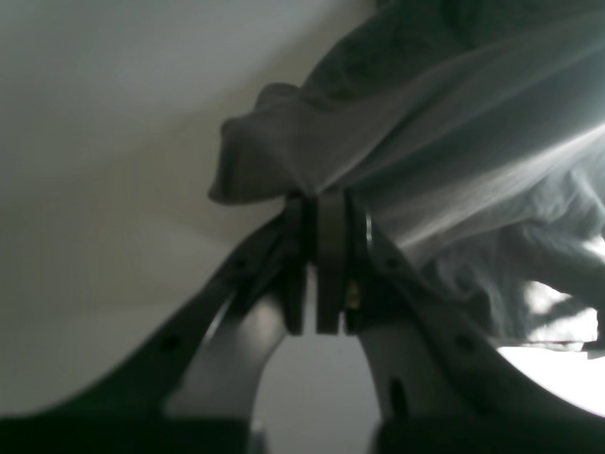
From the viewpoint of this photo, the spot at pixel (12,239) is 18.1 cm away.
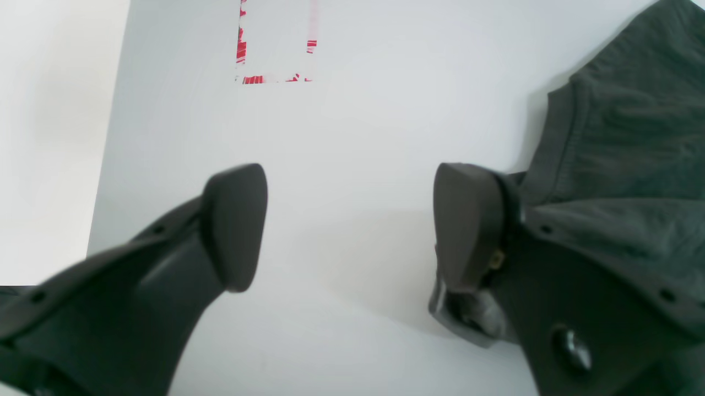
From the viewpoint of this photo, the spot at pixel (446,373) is 22.3 cm away.
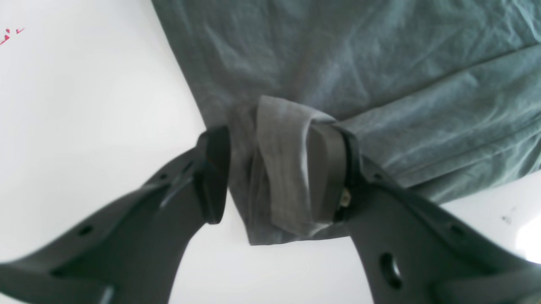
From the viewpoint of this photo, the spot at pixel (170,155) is 16.8 cm away.
